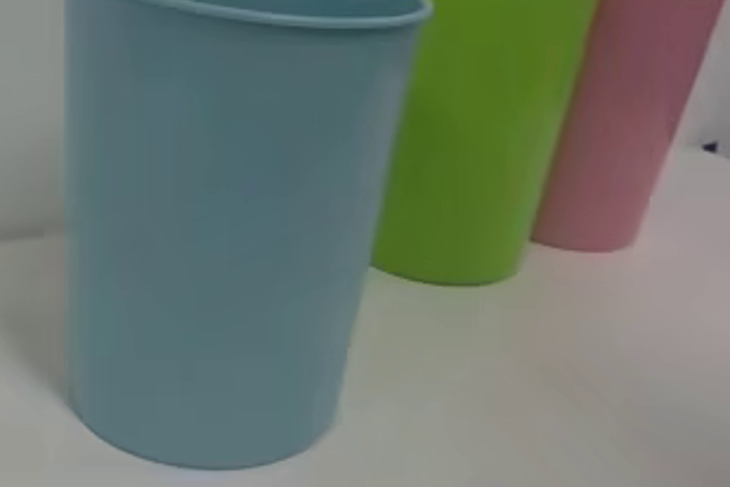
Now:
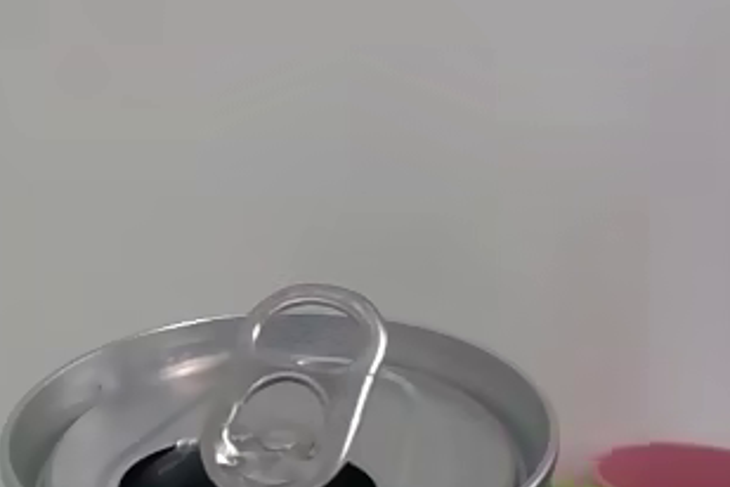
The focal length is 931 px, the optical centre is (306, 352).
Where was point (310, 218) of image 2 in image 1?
out of view
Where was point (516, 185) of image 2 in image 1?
out of view
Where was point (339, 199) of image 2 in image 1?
out of view
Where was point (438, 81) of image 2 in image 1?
out of view
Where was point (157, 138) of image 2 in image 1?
out of view
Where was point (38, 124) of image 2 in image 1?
out of view
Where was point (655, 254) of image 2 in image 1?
out of view
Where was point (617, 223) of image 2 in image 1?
out of view
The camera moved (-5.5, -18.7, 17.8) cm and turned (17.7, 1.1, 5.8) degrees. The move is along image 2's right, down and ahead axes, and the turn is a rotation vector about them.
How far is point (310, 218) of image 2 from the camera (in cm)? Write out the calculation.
Same point in image 1: out of view, so can't triangulate
Depth by eye ≈ 47.4 cm
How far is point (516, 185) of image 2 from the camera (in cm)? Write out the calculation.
Same point in image 1: out of view, so can't triangulate
Depth by eye ≈ 56.0 cm
